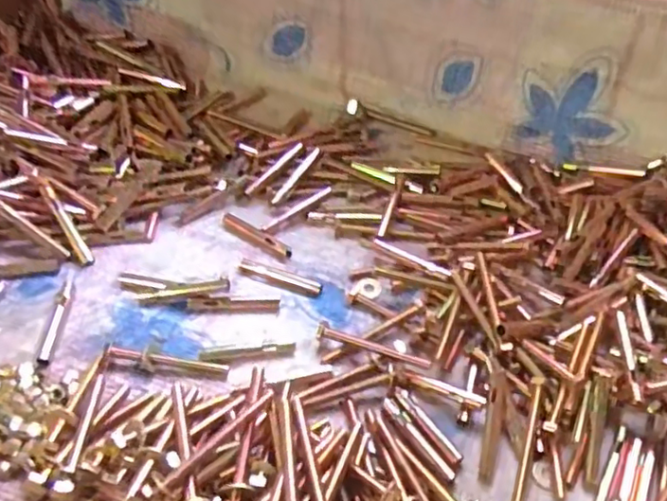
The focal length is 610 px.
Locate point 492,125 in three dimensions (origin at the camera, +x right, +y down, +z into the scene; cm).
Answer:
(18.4, -13.9, 71.9)

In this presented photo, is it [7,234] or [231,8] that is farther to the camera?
[231,8]

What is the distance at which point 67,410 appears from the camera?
1.542 feet

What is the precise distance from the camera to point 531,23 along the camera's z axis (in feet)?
2.08

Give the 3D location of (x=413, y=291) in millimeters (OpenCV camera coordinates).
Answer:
(79, 42, 590)

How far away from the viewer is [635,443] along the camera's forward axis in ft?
1.50

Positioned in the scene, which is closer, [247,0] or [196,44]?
[247,0]

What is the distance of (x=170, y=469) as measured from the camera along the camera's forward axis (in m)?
0.40

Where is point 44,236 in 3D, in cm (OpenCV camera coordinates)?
(-27.8, -1.0, 61.2)

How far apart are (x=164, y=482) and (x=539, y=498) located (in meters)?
0.28

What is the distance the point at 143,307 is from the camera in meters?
0.57

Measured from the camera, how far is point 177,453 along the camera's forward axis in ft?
1.35

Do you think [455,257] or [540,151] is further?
[540,151]

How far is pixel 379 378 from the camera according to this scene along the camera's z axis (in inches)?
19.19

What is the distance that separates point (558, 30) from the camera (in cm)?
62.6

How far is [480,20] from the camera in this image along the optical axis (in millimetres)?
655

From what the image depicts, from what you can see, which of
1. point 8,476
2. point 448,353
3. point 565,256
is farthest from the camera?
point 565,256

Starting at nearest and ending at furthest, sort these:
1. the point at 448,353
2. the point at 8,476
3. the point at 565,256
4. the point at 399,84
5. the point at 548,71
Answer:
the point at 8,476
the point at 448,353
the point at 565,256
the point at 548,71
the point at 399,84

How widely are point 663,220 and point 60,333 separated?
58.3 cm

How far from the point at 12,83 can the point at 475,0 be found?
1.631 feet

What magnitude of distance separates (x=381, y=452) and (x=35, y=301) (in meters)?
0.35

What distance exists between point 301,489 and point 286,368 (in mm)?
149

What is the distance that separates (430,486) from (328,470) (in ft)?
0.28
